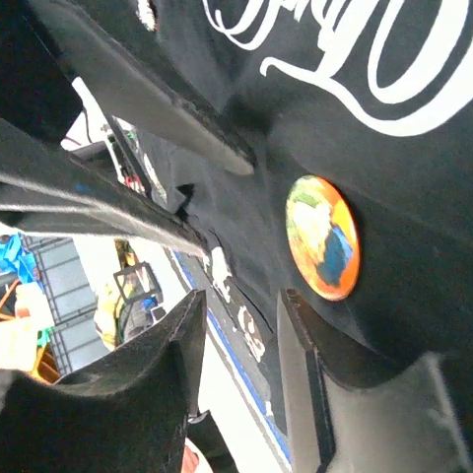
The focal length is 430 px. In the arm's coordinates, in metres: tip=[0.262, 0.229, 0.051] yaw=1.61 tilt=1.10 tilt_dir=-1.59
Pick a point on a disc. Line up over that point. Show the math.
Disc: pixel (320, 221)
Going straight down, the gripper lands at: (311, 265)
Error right in the picture: about -0.001 m
Error up in the picture: about 0.022 m
Picture right, in the arm's axes = (cos(yaw), sin(yaw)) = (cos(1.61), sin(1.61)) = (-0.039, 0.999)
Picture up, in the arm's axes = (-sin(yaw), cos(yaw)) = (-0.999, -0.039)
Move = error right * picture right + error up * picture up = -0.001 * (-0.039, 0.999) + 0.022 * (-0.999, -0.039) = (-0.022, -0.002) m
New position = tip + move = (0.262, 0.229) + (-0.022, -0.002) = (0.240, 0.227) m
Length of the move = sqrt((-0.022)^2 + (-0.002)^2) = 0.022 m
Lined up before the move (within 0.02 m)? 0.022 >= 0.02, so no
